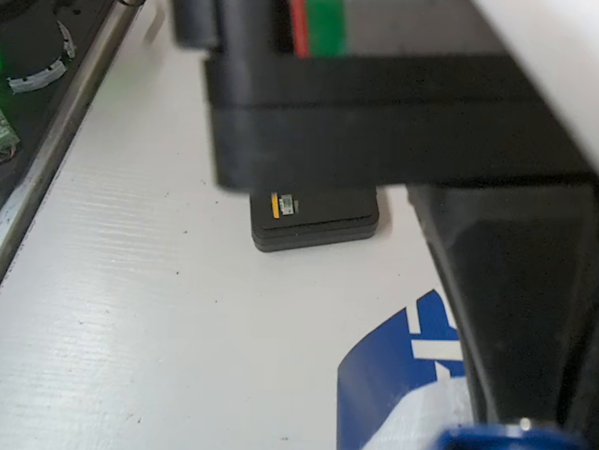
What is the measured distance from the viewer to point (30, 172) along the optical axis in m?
0.432

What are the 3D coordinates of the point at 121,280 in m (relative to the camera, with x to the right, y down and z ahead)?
(-0.106, 0.031, 0.401)

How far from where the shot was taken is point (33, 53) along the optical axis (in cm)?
43.0

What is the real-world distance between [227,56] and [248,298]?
13.22 inches

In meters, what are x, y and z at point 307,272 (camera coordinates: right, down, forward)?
(0.010, 0.031, 0.401)

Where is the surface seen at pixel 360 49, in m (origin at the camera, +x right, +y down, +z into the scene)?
(0.007, -0.019, 0.062)

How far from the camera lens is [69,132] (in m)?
0.450

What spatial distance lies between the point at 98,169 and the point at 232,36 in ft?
1.285

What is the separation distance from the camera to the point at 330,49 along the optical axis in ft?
0.206

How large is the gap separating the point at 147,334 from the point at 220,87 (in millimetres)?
338

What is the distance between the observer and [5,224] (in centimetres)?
41.7

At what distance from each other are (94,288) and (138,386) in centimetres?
6.8

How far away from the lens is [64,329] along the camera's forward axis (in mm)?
390

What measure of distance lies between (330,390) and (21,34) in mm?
300

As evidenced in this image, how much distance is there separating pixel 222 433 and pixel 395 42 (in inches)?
13.08

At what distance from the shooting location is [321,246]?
0.409m

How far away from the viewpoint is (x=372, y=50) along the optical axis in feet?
0.203

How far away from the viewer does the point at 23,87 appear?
0.445 meters
